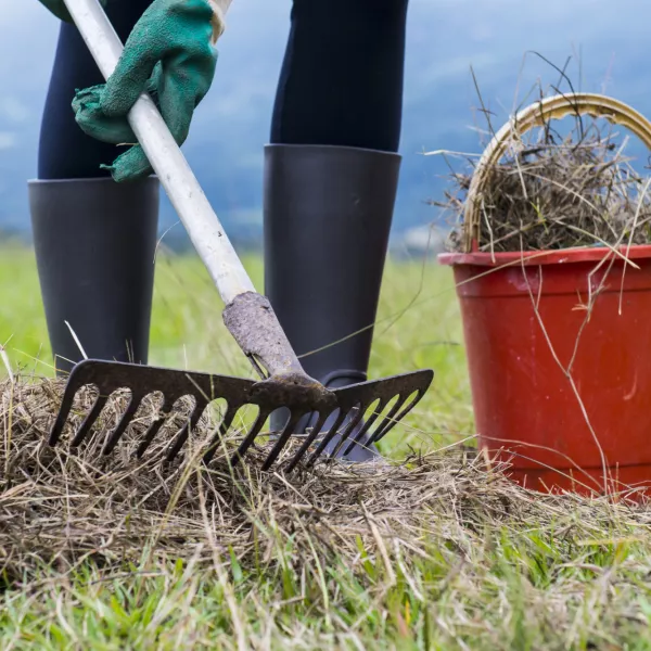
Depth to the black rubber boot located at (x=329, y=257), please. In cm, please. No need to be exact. That's 153cm.
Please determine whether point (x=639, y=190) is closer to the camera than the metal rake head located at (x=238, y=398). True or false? False
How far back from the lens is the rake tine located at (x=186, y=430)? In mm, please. The rake tine located at (x=186, y=430) sits about 1194mm away.
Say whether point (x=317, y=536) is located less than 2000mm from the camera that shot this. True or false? True
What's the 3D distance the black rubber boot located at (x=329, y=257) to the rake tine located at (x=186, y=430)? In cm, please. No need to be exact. About 40cm apart.
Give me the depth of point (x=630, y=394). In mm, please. Point (x=630, y=394) sits about 1496mm away.
